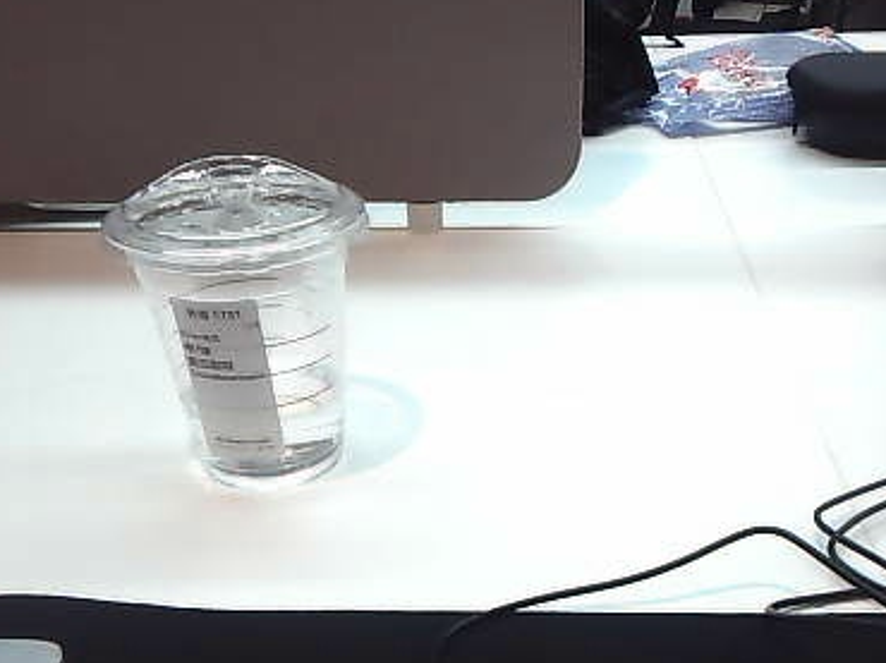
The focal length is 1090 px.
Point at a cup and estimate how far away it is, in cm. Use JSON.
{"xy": [233, 242], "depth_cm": 38.5}
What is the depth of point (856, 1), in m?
2.382
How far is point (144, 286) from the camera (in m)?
0.401
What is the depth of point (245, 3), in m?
0.635
